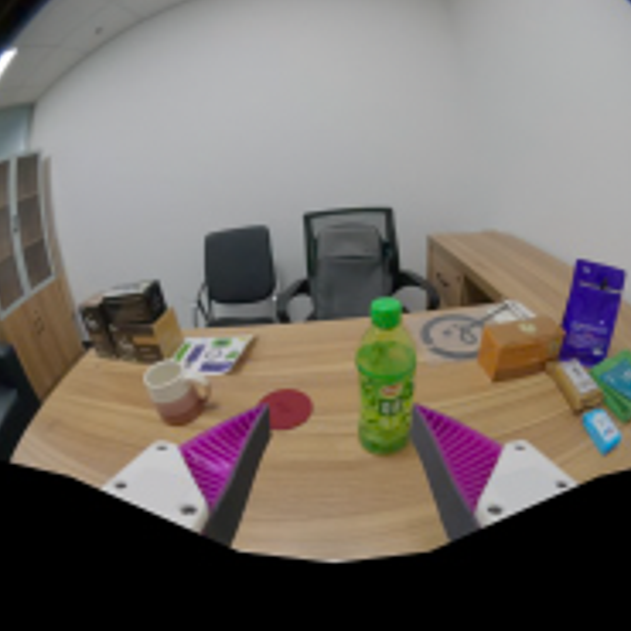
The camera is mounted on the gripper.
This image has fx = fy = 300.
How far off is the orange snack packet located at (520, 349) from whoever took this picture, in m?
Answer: About 0.381 m
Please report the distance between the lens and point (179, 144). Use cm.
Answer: About 146.3 cm
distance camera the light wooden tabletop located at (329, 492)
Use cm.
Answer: About 30.6 cm
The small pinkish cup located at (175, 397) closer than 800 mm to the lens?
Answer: Yes
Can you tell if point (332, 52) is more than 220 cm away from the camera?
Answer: No
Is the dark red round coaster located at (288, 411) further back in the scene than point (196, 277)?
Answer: No
